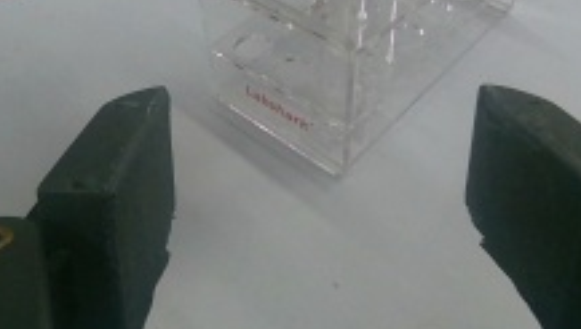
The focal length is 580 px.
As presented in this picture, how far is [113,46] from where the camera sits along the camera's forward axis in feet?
1.025

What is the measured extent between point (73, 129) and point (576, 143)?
0.240 m

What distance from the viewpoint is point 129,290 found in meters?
0.080

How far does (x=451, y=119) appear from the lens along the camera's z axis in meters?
0.275

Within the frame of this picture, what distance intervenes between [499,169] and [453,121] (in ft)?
0.605

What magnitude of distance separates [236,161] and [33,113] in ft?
0.348

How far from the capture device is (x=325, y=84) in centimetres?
22.2

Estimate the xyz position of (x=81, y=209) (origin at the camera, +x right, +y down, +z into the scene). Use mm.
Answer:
(-26, 6, 72)

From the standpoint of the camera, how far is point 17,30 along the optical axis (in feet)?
1.057

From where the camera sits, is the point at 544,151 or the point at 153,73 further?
the point at 153,73

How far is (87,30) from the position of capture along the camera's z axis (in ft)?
1.055

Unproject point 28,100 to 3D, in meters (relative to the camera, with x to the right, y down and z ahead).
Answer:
(-0.131, -0.032, 0.287)

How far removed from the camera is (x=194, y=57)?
1.006 ft

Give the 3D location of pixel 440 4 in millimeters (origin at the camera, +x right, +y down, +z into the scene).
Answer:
(73, -79, 283)

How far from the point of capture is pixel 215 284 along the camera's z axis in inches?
8.80

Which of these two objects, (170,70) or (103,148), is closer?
(103,148)

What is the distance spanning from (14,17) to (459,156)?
10.18 inches

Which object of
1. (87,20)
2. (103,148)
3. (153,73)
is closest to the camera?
(103,148)

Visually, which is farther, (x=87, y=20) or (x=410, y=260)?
(x=87, y=20)

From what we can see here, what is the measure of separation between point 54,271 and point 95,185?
1.1 centimetres

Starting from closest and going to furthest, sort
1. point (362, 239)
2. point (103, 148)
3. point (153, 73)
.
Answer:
point (103, 148) → point (362, 239) → point (153, 73)

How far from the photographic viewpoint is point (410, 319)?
8.42 inches

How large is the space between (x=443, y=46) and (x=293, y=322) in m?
0.160
